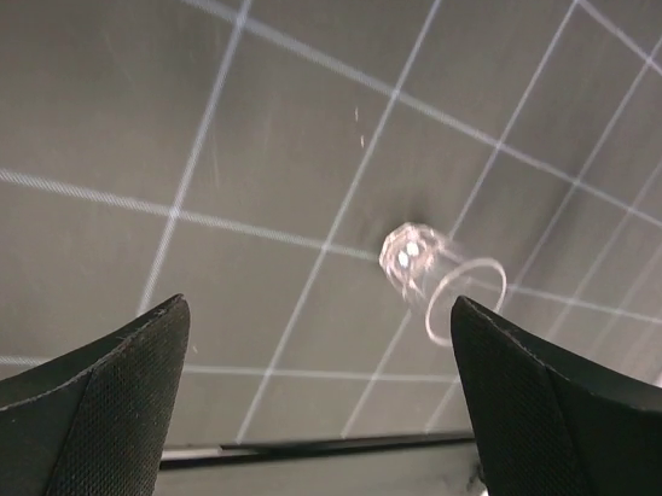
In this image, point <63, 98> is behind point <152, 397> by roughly 10.1 centimeters.
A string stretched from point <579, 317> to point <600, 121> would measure 23.3 centimeters.
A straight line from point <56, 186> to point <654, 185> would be 51.3 centimeters long.
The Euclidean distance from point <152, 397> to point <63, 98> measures 16.7 centimeters.
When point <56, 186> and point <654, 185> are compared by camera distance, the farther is point <654, 185>.
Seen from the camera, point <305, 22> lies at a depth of 24.9 centimeters.
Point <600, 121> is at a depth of 38.7 centimeters.
